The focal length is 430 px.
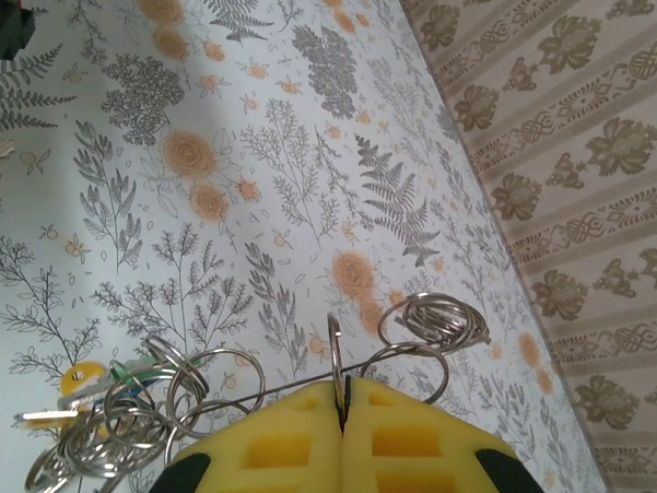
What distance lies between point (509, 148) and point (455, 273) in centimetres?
22.2

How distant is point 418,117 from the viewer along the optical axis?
54.6 cm

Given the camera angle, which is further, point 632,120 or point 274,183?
point 632,120

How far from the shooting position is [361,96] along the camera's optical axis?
1.611 ft

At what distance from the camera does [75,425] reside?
230 millimetres

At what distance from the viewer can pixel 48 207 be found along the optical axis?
10.39 inches

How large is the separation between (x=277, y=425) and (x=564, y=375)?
0.60m

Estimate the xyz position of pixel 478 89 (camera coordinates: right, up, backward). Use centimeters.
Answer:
(21.4, 22.5, -60.0)

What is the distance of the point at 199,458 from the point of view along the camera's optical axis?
0.06 metres

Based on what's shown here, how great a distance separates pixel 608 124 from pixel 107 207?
0.53 metres

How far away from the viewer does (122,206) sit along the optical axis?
11.44 inches

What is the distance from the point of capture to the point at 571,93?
0.51m

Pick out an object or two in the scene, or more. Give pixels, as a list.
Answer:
- keyring (336,345)

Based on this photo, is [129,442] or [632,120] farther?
[632,120]

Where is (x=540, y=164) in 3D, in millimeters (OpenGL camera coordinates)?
(278, 107, -550)

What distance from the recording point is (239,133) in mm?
370

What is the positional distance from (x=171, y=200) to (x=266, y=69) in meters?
0.18

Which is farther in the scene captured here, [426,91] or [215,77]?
[426,91]
